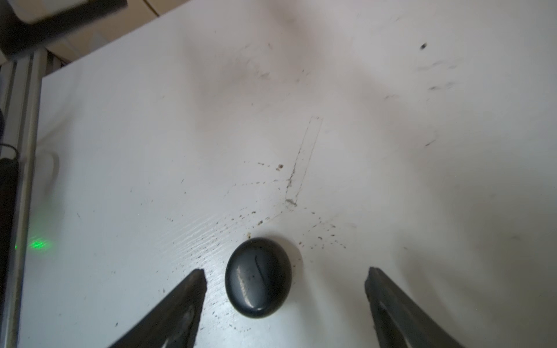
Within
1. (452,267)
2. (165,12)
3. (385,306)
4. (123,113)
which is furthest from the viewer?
(165,12)

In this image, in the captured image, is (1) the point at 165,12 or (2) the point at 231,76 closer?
(2) the point at 231,76

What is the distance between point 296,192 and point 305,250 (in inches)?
1.77

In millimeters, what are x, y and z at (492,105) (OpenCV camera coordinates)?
(182, -52, 172)

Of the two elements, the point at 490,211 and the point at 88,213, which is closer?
the point at 490,211

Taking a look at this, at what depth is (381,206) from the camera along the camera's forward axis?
0.157m

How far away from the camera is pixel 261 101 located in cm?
21.4

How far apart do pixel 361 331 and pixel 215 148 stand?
0.187 m

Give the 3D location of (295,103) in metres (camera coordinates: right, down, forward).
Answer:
(0.010, -0.064, 0.206)

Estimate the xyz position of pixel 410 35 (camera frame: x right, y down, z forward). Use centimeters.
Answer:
(13.5, -13.5, 21.3)

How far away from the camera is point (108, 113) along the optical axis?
24.8 centimetres

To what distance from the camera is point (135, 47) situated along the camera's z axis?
0.286 meters

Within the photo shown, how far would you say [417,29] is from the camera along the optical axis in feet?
0.702

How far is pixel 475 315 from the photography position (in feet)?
0.413

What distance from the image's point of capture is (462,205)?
14.9cm

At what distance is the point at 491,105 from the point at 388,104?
84 mm

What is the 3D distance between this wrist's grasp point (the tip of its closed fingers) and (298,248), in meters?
0.064

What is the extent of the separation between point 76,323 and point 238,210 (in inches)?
6.32

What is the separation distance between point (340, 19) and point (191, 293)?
288 mm

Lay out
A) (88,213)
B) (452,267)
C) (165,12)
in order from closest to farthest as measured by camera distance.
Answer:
(452,267)
(88,213)
(165,12)

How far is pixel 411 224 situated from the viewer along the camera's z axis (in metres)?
0.149

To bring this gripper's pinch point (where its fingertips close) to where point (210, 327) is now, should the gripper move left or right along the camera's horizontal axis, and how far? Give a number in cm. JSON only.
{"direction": "left", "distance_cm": 5.6}

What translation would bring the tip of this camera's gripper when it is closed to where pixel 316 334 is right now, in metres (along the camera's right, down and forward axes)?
(0.022, 0.057, 0.042)

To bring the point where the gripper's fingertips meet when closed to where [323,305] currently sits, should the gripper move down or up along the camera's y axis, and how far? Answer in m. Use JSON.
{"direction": "down", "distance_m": 0.042}

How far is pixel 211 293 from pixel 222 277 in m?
0.014

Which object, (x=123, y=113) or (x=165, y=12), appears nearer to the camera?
(x=123, y=113)

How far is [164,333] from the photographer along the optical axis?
65 millimetres
